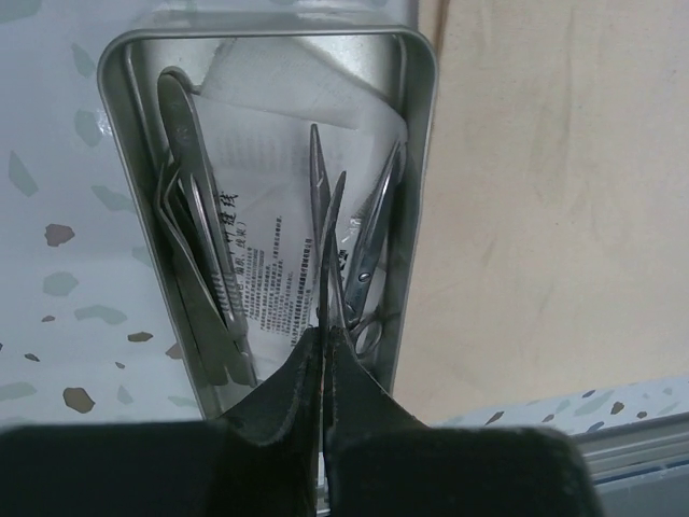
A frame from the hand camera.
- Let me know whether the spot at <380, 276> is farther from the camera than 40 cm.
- nope
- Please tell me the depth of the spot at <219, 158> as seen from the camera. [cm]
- 14.1 cm
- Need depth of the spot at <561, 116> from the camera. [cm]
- 15.8 cm
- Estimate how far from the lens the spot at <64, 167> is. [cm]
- 13.5 cm
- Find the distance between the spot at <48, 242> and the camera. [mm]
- 150 mm
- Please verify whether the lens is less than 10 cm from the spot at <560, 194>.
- nope
